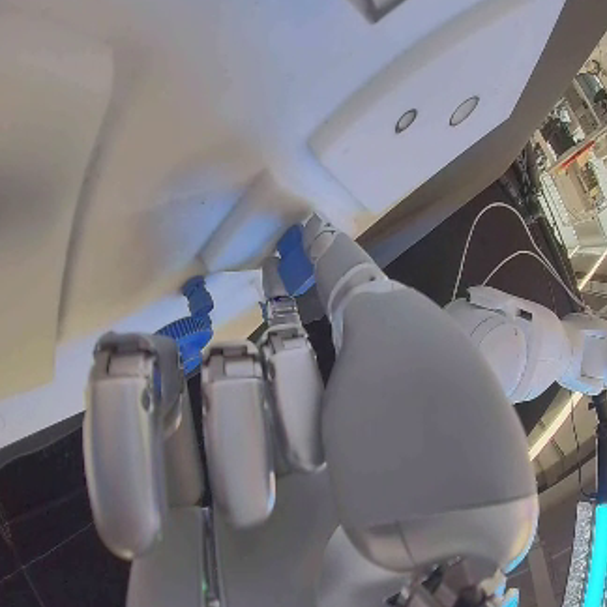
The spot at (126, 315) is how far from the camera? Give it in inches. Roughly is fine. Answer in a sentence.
From the viewpoint of this photo, the spot at (126, 315) is 5 inches away.
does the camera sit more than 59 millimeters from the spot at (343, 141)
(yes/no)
Yes.
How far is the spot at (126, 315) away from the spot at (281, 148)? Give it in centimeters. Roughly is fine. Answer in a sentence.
The spot at (281, 148) lies at a distance from the spot at (126, 315) of about 10 centimeters.
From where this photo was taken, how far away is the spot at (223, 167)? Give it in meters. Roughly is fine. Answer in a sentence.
Measured from the camera, the spot at (223, 167) is 0.08 meters away.
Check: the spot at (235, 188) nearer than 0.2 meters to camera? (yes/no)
Yes.
